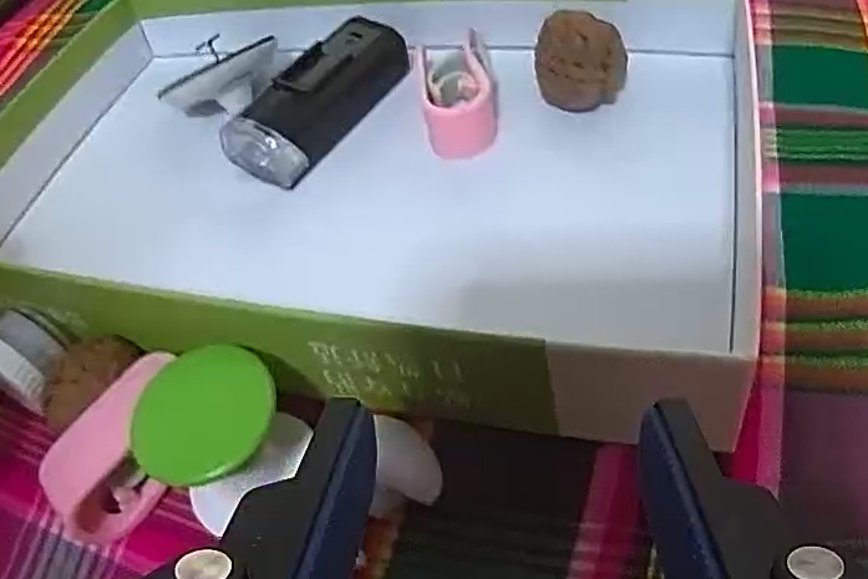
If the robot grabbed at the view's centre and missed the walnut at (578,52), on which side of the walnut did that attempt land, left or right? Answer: left
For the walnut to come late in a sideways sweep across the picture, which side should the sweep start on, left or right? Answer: left
